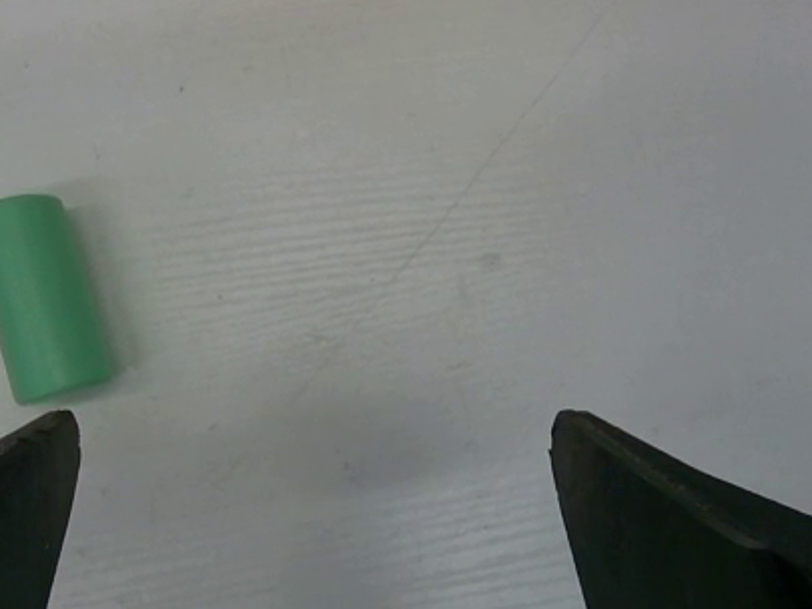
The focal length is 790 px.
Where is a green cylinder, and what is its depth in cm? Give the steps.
Pixel: (41, 297)
Opposite edges: (13, 196), (69, 393)
Apparent span = sqrt((69 - 13)^2 + (393 - 196)^2) = 205 px
Physical span ≈ 5.9 cm
Distance from the camera = focal length * physical span / apparent span = 790 * 5.9 / 205 = 22.7 cm
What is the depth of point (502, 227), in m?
0.251
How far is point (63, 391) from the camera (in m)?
0.226
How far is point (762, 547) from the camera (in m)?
0.081
